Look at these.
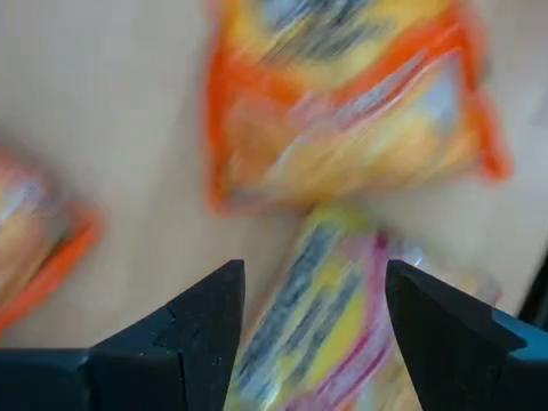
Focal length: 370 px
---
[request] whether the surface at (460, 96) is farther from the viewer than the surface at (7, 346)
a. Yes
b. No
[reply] b
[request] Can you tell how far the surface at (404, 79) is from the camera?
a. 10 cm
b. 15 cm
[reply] b
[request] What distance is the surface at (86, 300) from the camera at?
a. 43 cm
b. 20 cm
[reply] b
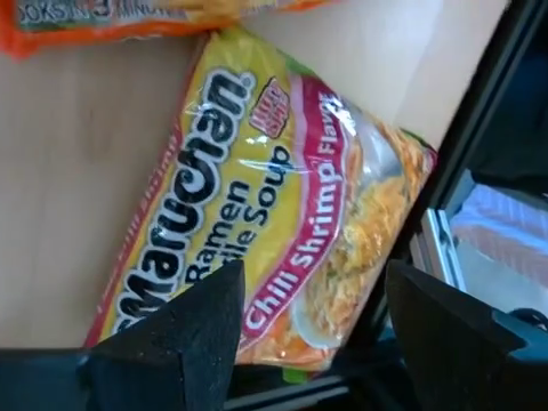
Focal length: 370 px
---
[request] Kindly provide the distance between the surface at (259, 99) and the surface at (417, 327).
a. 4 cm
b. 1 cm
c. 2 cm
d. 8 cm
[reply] d
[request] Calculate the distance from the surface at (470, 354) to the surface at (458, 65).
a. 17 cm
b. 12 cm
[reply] a
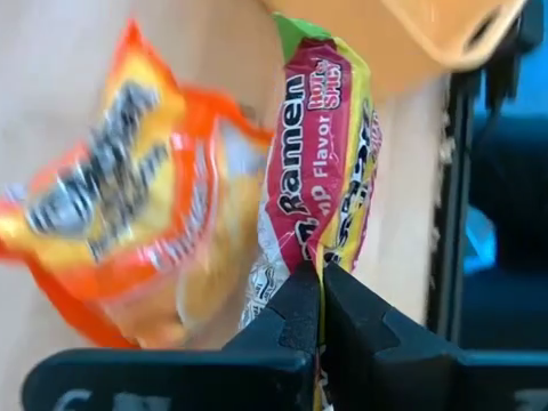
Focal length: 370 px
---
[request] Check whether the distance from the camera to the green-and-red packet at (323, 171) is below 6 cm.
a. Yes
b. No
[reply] b
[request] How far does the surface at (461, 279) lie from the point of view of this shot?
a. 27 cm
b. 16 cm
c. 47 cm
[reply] a
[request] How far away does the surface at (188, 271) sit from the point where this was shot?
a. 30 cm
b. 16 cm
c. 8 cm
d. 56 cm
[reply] b
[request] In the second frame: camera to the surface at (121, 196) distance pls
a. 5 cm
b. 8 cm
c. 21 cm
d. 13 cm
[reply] d
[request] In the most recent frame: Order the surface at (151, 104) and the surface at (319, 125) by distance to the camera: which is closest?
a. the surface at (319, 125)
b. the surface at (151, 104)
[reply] a
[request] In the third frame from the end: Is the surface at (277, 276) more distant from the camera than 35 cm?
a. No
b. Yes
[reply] a
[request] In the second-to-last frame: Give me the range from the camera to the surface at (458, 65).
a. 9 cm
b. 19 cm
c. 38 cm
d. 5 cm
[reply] b
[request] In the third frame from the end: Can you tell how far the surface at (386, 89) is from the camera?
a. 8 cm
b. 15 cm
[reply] b
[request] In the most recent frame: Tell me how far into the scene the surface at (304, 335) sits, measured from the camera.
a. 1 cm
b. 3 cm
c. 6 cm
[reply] c
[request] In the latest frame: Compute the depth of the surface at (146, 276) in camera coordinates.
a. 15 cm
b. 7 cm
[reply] a
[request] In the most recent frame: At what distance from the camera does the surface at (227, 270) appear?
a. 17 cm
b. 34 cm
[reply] a
